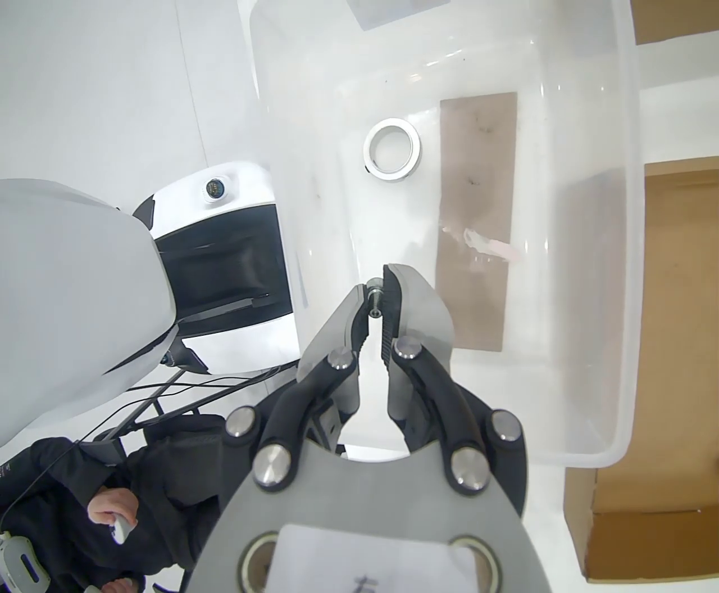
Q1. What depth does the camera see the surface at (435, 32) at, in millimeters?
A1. 205 mm

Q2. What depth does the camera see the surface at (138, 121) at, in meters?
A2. 1.079 m

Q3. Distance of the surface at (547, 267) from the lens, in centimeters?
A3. 22.2 cm

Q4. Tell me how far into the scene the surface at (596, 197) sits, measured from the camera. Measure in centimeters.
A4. 16.2 cm

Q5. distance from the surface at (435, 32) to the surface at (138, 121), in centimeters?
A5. 147.0 cm

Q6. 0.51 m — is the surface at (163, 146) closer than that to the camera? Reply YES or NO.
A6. NO

